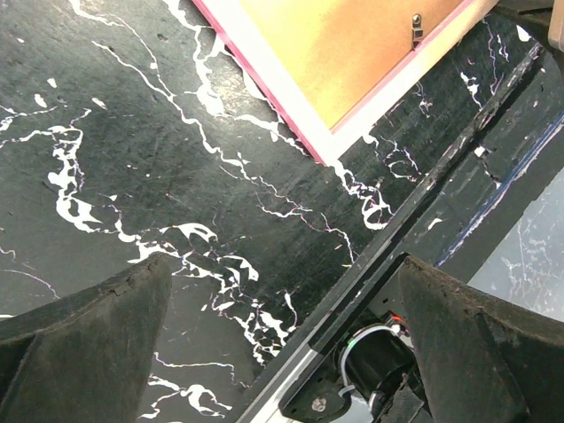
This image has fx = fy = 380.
The estimated depth of the spot at (10,300) from the camera is nine inches.
The z-distance from the camera to the spot at (177,78) is nine inches.
The 3D distance between the spot at (382,126) and the spot at (562,240) comes to thirteen inches.
From the viewpoint of this photo, the spot at (74,159) is nine inches away.
Of the spot at (107,113) and the spot at (382,126), the camera is closer to the spot at (107,113).
Comparing the spot at (408,383) and the spot at (562,240), the smaller distance from the camera belongs to the spot at (408,383).
